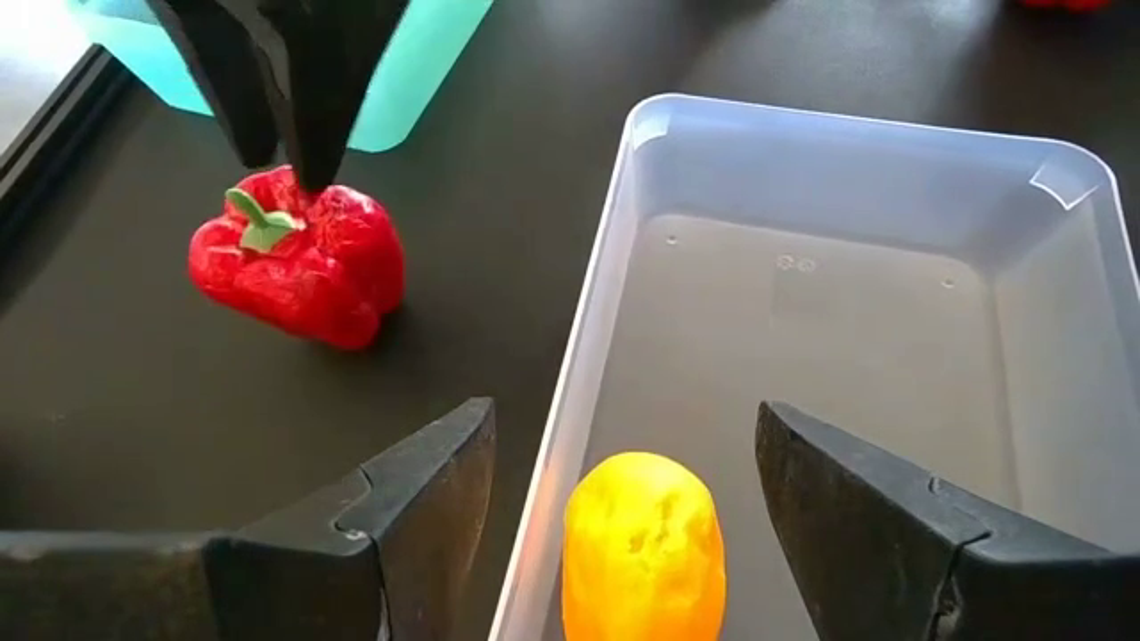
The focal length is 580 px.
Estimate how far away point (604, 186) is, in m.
0.310
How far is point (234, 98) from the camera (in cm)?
19.2
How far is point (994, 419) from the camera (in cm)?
24.1
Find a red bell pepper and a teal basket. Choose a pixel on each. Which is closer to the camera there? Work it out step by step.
Red bell pepper: pixel (298, 264), depth ≈ 21.5 cm
Teal basket: pixel (437, 27), depth ≈ 32.6 cm
Compare the depths: 21.5 < 32.6
Closer to the camera: red bell pepper
